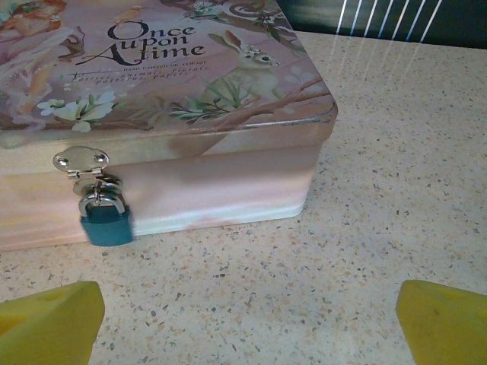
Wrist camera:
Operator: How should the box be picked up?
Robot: Grip its sides and keep it level
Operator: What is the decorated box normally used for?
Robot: storing small items or keepsakes
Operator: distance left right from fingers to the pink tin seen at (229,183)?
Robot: Left: 1.0 cm
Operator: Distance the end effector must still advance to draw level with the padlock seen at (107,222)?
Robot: 6.3 cm
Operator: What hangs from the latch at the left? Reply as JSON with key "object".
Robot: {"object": "padlock"}
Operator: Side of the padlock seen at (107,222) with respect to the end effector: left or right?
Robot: Left
